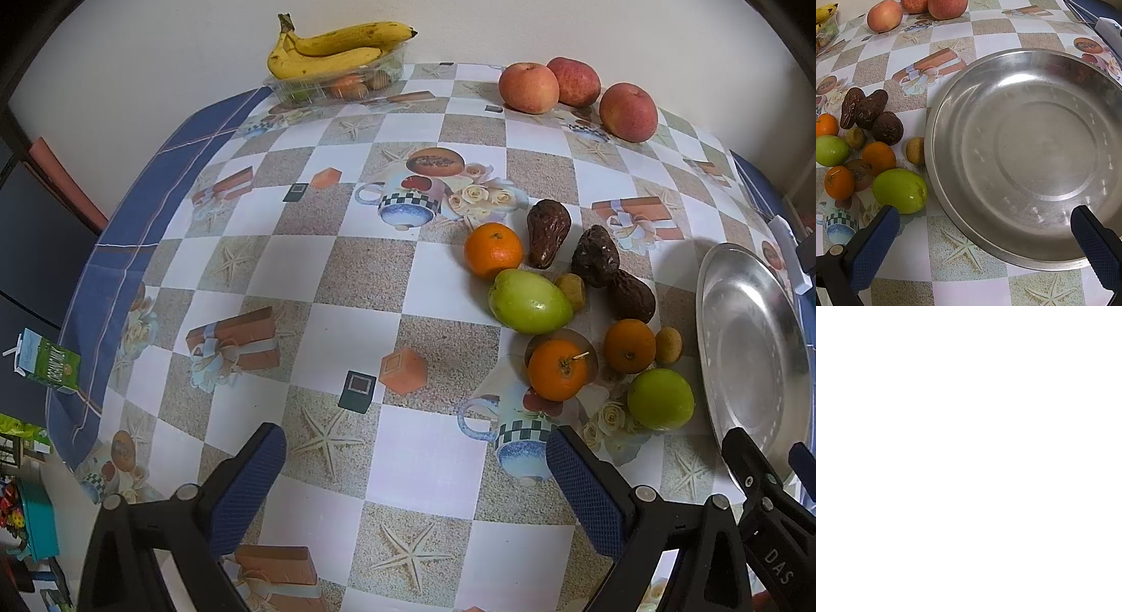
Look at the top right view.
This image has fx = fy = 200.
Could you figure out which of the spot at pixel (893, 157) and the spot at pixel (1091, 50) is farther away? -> The spot at pixel (1091, 50) is further away.
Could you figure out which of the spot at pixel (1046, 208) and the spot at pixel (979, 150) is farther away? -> The spot at pixel (979, 150) is further away.
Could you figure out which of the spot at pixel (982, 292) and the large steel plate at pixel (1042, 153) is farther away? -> The large steel plate at pixel (1042, 153) is further away.
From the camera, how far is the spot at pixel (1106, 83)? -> Around 18.9 centimetres.
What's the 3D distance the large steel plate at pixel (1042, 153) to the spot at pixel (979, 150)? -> 6.3 centimetres
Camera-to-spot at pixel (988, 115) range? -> 21.1 centimetres, roughly.
